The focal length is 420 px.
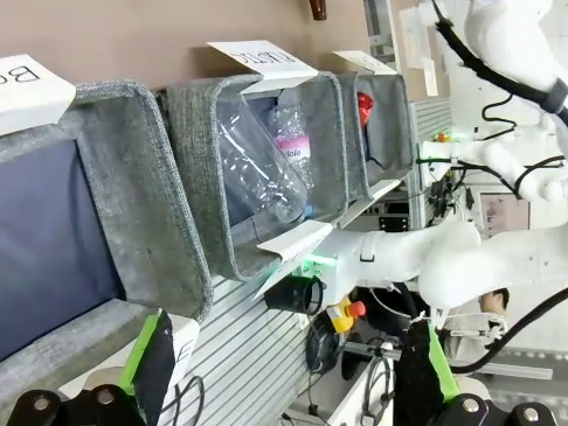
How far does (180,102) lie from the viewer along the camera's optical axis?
1.383ft

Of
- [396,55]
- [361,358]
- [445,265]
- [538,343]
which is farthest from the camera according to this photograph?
[538,343]

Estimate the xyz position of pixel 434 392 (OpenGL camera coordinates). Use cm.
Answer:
(4.2, -4.9, -10.4)

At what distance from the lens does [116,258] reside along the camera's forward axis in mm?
400

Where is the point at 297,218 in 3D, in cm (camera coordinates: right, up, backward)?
(2.0, -0.9, -62.7)

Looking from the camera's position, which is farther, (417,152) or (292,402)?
(417,152)

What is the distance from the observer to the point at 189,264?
37.3 centimetres

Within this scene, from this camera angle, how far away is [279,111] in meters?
0.617

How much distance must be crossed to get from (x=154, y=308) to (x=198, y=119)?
0.633 ft

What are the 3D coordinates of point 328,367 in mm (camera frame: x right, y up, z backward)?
(128, -423, -1111)

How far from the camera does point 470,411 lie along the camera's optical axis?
90 millimetres

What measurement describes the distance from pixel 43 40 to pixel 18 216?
168 mm

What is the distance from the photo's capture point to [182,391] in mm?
682

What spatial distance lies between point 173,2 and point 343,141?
0.319m

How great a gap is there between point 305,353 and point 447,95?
78.83 inches

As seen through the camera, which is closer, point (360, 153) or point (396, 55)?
point (360, 153)

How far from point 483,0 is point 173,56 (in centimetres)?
42.6

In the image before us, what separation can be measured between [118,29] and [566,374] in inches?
159.71

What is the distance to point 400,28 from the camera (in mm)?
1708

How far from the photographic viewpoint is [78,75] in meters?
0.369

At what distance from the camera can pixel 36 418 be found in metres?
0.080

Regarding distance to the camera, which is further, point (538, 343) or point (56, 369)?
point (538, 343)

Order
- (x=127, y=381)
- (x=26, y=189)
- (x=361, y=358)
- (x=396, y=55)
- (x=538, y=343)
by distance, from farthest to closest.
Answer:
(x=538, y=343) → (x=396, y=55) → (x=361, y=358) → (x=26, y=189) → (x=127, y=381)
